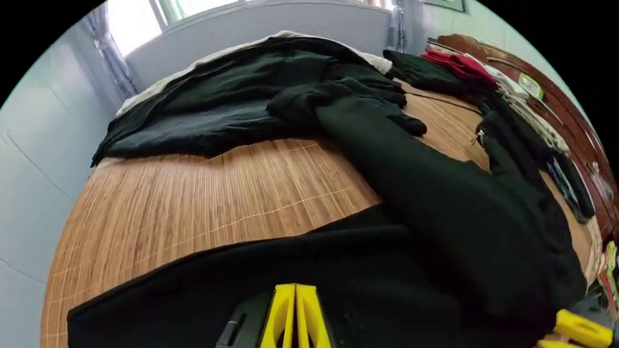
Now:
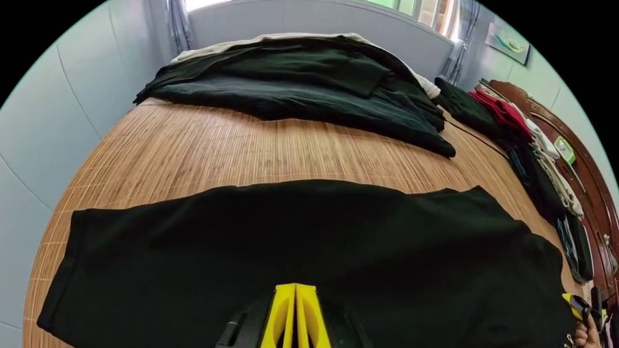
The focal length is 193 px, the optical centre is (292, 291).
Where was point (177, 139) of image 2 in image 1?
[132, 203]
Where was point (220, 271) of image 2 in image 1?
out of view
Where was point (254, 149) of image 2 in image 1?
[203, 197]
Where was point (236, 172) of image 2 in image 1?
[189, 234]
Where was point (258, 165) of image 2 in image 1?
[209, 217]
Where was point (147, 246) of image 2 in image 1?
[124, 339]
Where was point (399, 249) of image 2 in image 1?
[379, 288]
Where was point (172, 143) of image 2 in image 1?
[129, 209]
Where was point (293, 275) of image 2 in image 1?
out of view
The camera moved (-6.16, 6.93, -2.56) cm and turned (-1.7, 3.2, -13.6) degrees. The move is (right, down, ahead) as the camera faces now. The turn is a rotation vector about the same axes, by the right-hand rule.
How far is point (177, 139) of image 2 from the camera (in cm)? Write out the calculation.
In image 1: (132, 203)
Lens distortion: too large to triangulate
Depth ≈ 35.7 cm
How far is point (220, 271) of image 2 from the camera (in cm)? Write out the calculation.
In image 1: out of view, so can't triangulate
Depth ≈ 22.5 cm
